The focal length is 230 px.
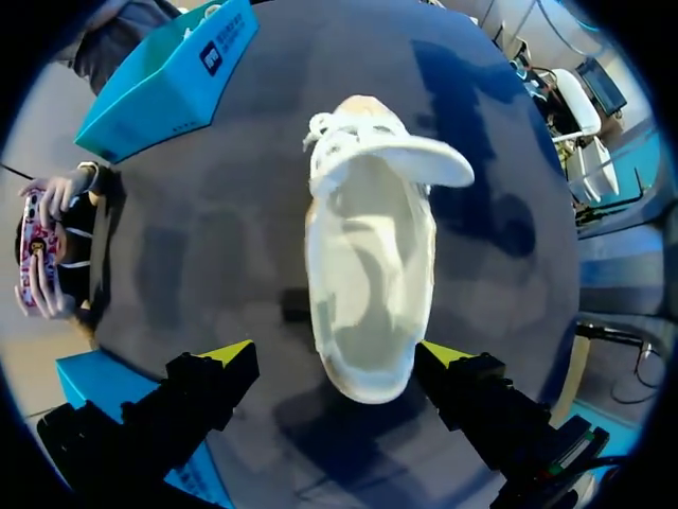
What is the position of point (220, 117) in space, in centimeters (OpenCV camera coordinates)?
(-18.1, -22.2, 26.3)

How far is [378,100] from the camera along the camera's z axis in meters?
0.256

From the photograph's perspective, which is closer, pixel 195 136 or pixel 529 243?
pixel 529 243

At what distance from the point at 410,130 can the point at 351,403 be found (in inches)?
13.67

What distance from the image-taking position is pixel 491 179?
24.1cm

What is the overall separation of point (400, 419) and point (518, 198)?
0.340 meters

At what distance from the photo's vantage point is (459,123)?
0.250 m

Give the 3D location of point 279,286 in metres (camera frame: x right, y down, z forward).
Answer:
(-0.063, 0.030, 0.237)

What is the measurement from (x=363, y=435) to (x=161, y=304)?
1.058ft

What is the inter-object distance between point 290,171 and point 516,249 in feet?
1.020

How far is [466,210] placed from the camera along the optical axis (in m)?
0.238

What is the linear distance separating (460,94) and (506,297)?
1.066 feet

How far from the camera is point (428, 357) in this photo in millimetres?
88

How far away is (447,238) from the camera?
0.236 meters

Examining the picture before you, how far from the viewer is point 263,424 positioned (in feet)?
0.727

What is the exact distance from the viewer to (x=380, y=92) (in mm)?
257

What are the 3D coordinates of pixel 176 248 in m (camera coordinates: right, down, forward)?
(-0.217, -0.015, 0.246)

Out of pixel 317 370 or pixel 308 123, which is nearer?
pixel 317 370

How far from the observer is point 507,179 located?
24.0 cm

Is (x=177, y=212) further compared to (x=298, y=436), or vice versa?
(x=177, y=212)

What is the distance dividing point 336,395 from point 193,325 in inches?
7.76
